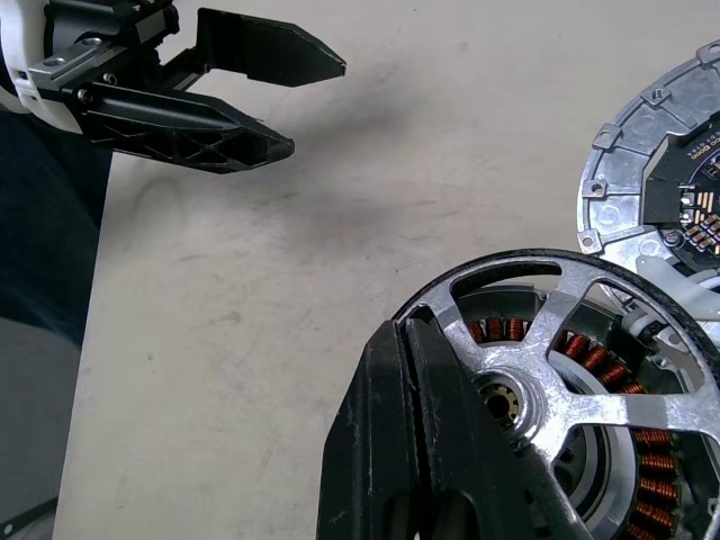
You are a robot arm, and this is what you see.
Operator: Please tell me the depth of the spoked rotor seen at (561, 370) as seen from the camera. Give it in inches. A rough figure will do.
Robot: Approx. 4 inches
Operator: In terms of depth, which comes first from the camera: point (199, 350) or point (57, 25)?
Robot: Point (57, 25)
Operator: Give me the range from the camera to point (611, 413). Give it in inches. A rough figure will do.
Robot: Approx. 3 inches
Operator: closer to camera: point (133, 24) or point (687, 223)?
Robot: Point (687, 223)
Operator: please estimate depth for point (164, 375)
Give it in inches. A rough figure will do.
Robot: Approx. 8 inches
